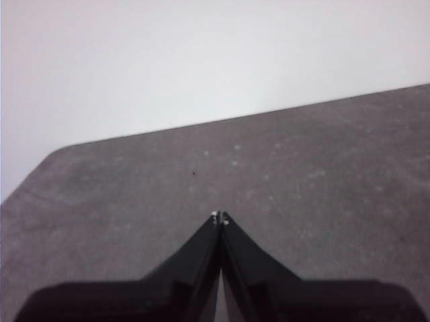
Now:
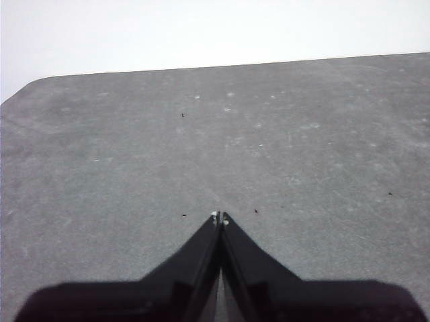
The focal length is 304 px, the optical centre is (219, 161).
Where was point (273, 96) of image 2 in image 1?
[278, 146]
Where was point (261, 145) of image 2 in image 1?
[270, 198]
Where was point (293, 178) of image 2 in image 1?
[304, 231]
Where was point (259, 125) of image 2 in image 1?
[267, 176]
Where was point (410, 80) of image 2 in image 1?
[409, 116]
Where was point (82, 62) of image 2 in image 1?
[98, 129]
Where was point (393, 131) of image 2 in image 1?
[398, 171]
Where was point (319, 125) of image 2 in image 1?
[325, 171]
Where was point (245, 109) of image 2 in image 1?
[252, 161]
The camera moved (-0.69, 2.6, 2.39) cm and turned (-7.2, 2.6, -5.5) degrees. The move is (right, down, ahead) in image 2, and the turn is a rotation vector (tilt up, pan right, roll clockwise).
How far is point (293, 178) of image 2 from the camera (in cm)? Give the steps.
Match in image 1: (304, 231)
Lens distortion: small
With the camera's turn undone = (304, 231) rotated by (7.2, -2.6, 5.5) degrees = (283, 198)
Disparity in y = 198 - 178 = 20 px
Pixels from centre = 198 - 161 = 37 px
Depth = (focal length * move down - pixels from centre * move ahead) / disparity = (304 * 2.6 - 37 * 2.39) / 20 = (790.4 - 88.43) / 20 = 701.97 / 20 = 35.1 cm
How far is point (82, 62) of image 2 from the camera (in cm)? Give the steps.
Match in image 1: (98, 129)
Lens distortion: small
With the camera's turn undone = (98, 129) rotated by (7.2, -2.6, 5.5) degrees = (84, 76)
Disparity in y = 76 - 62 = 14 px
Pixels from centre = 76 - 161 = -85 px
Depth = (focal length * move down - pixels from centre * move ahead) / disparity = (304 * 2.6 - (-85) * 2.39) / 14 = (790.4 - (-203.15)) / 14 = 993.55 / 14 = 71.0 cm
